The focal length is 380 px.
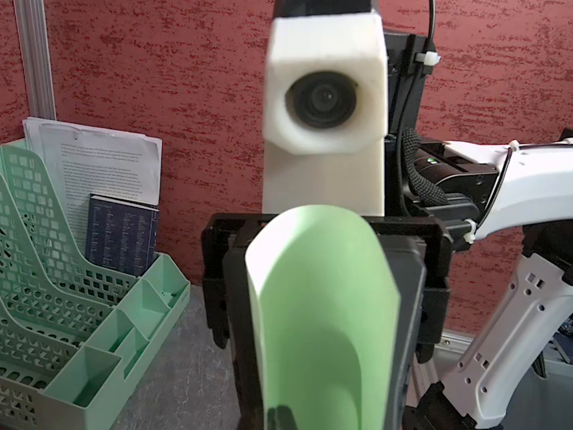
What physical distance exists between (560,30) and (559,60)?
0.04m

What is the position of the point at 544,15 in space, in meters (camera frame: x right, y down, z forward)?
(0.384, -0.279, 0.590)

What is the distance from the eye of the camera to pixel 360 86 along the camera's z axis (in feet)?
0.34

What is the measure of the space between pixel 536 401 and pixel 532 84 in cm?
51.0

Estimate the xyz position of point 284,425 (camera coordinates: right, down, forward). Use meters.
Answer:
(-0.001, 0.044, 0.086)

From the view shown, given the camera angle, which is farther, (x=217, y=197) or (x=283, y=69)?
(x=217, y=197)

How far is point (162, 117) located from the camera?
28.07 inches

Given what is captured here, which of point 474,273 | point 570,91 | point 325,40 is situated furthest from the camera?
point 474,273

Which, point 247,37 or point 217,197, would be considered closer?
point 247,37

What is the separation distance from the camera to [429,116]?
0.66 meters

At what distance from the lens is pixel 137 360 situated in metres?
0.59

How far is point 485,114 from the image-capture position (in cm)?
65.3

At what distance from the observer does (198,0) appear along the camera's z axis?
626 mm

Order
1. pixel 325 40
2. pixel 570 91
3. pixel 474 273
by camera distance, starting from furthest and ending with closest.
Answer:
pixel 474 273 → pixel 570 91 → pixel 325 40

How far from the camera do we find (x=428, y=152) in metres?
0.30

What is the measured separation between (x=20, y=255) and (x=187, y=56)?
42.3 centimetres

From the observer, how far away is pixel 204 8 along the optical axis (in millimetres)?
630

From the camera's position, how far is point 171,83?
686 mm

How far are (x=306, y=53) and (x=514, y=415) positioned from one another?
773 millimetres

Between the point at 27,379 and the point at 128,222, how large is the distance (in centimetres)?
27.8

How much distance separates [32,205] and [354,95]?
72.1 cm

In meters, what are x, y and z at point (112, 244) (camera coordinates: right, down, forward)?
(-0.330, 0.053, 0.706)

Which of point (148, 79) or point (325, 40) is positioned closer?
point (325, 40)
